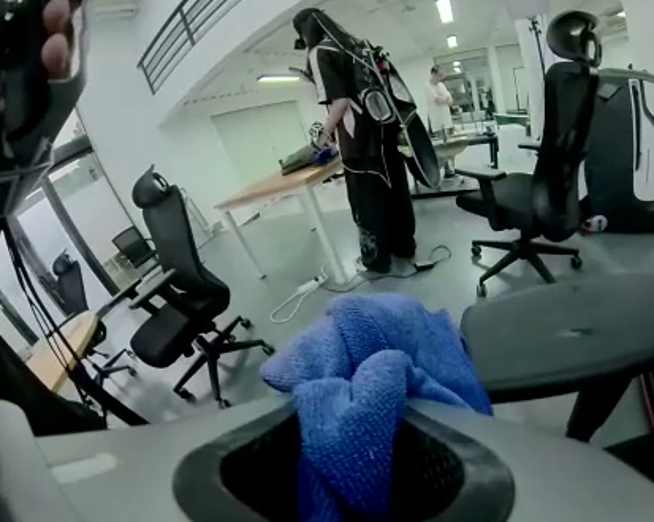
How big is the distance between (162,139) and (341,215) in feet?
12.730

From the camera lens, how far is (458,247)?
1.558 m

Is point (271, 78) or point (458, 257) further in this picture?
point (271, 78)

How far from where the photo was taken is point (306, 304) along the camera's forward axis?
5.390 feet

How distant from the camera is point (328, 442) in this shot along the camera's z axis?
0.247 feet

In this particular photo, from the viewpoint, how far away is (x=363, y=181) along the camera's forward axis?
4.353 feet

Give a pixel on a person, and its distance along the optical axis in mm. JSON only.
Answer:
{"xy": [365, 151], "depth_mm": 1231}

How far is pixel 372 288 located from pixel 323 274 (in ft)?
1.538

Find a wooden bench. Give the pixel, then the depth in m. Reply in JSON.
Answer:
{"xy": [293, 182], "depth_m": 1.354}

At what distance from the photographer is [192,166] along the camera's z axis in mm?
4361

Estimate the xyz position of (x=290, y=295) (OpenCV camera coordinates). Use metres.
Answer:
(-0.281, 0.258, 1.811)

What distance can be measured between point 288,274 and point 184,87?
384.4cm

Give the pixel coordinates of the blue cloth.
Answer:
[372, 372]

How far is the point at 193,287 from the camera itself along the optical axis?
119.2cm

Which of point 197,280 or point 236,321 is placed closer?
point 197,280

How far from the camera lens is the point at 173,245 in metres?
1.167

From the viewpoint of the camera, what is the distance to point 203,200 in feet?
15.011

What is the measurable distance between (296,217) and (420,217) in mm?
1839

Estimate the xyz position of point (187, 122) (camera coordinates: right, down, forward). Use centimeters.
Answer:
(-281.4, -277.9, 415.4)

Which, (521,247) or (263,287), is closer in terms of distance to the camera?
(521,247)
